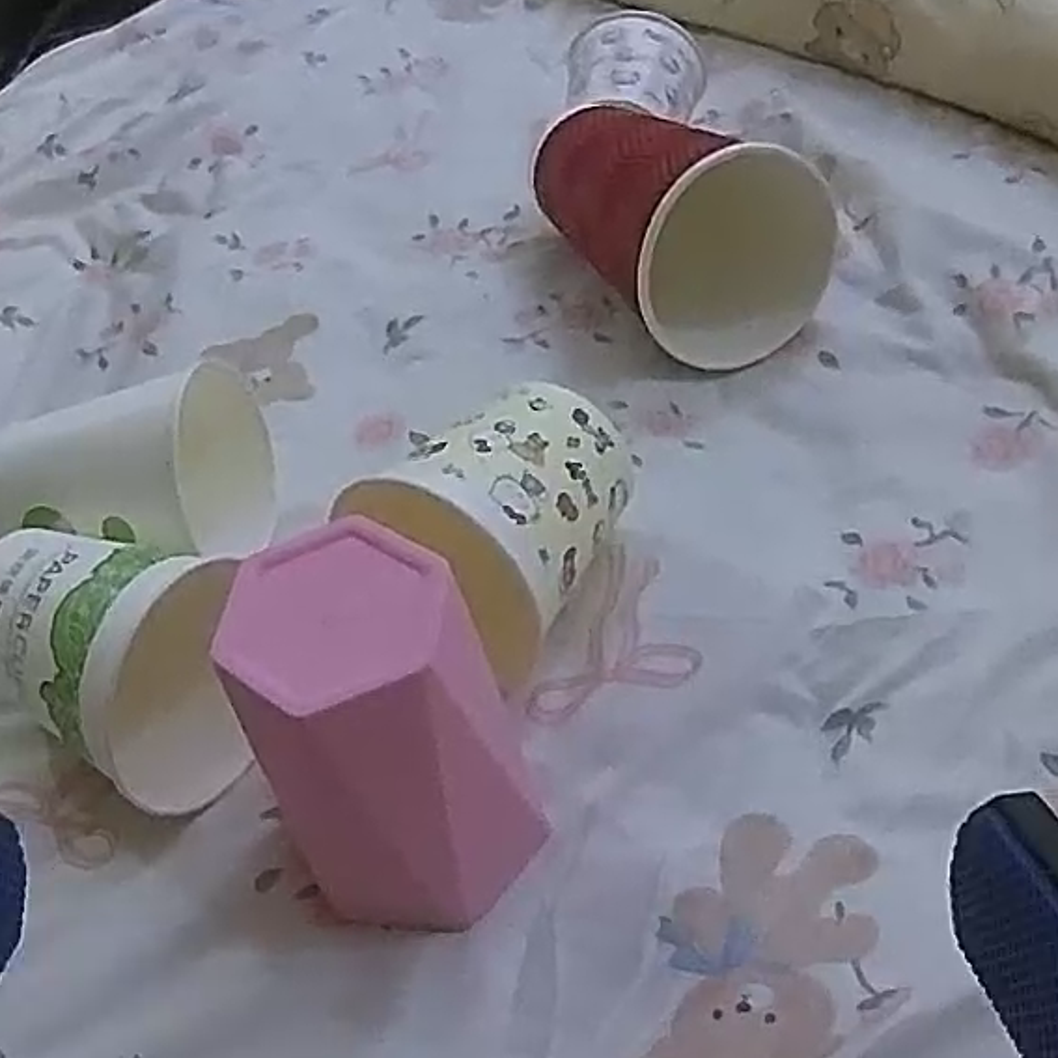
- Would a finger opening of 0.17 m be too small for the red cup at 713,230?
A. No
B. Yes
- A.
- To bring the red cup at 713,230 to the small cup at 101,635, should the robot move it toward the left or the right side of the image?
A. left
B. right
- A.
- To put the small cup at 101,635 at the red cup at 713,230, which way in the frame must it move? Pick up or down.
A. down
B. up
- B.
